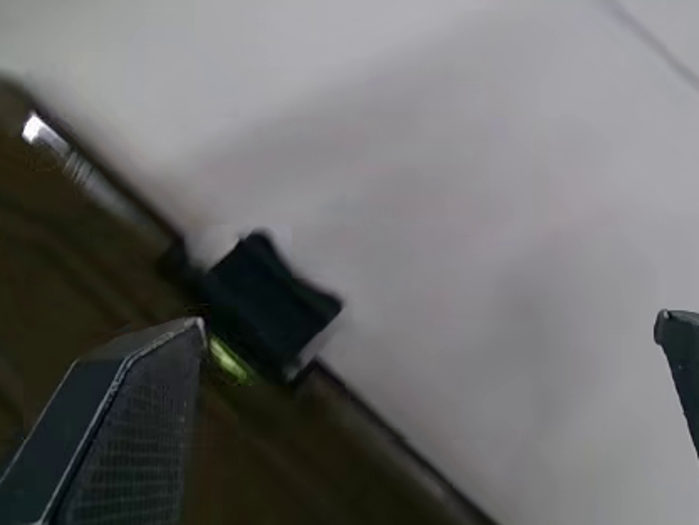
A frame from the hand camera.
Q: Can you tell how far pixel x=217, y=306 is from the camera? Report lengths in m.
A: 0.169
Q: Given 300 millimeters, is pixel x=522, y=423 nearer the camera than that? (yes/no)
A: Yes.
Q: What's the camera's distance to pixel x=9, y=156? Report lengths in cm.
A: 18.2
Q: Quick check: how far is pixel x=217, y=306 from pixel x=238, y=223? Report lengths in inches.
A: 1.0
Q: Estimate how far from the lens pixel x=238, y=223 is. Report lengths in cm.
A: 18.1
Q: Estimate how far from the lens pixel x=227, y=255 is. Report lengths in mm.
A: 174
